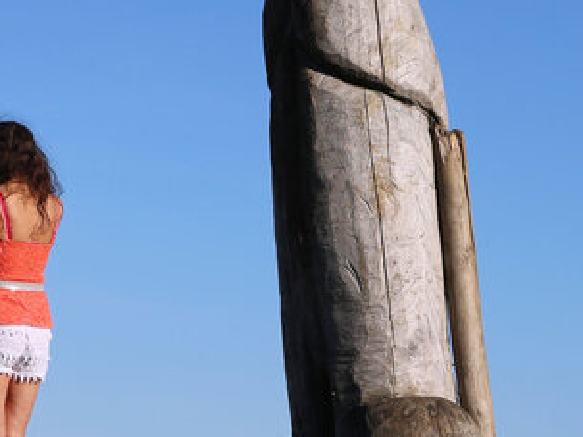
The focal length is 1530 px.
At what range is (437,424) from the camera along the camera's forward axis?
8963 mm

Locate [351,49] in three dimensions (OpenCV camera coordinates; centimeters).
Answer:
(37, -106, 963)

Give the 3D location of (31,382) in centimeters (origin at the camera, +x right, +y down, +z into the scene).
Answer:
(-174, 109, 1019)

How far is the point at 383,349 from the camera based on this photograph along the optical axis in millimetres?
9354

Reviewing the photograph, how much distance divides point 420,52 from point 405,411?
233cm

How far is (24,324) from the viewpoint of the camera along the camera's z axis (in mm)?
10084

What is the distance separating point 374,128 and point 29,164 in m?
2.39

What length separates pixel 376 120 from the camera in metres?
9.61

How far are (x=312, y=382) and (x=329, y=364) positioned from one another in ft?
0.71

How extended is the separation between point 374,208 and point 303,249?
543 millimetres

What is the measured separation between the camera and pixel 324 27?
968 cm

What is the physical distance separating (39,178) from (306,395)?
92.8 inches

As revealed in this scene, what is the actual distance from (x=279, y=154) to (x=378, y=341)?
1.47m

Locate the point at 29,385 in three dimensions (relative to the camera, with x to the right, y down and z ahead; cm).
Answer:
(-175, 112, 1018)

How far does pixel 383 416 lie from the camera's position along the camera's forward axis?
9017mm

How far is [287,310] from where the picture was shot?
990 centimetres

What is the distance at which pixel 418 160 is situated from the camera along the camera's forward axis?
971 centimetres

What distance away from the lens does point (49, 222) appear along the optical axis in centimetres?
1036
